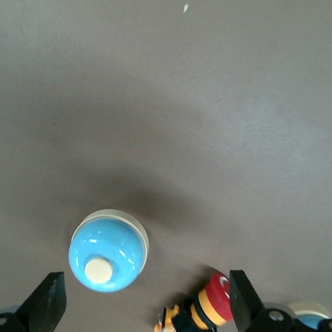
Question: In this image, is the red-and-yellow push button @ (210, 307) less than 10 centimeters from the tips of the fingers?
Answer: yes

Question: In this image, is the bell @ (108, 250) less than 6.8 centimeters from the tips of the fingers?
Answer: yes

